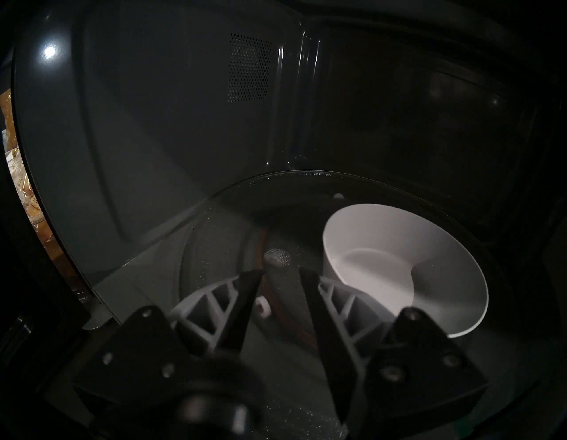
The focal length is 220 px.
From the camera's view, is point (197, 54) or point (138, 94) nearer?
point (138, 94)

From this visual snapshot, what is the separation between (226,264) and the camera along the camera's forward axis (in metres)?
0.177

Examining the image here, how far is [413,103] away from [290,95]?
16.9cm

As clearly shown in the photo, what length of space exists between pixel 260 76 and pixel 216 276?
22.3cm

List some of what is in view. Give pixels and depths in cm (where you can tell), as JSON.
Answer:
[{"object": "clear glass turntable", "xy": [233, 214]}, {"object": "small plain all-white round bowl", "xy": [398, 270], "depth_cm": 17.9}]

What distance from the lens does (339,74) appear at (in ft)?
0.939

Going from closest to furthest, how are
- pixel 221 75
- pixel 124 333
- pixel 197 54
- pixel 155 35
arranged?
pixel 124 333
pixel 155 35
pixel 197 54
pixel 221 75

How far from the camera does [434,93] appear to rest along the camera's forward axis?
24.1cm

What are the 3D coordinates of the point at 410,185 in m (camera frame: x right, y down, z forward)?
(0.199, -0.045, 0.314)

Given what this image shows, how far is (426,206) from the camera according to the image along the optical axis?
28.4cm

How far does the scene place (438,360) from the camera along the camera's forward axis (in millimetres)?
46

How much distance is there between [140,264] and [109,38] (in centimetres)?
16.7

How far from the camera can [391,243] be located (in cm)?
18.4

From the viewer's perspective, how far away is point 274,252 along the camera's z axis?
0.637 ft

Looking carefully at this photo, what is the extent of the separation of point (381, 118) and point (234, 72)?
20.9 cm

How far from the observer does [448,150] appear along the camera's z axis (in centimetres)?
26.4

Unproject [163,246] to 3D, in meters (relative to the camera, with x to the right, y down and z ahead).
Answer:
(-0.107, 0.028, 0.189)

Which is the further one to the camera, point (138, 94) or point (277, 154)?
point (277, 154)
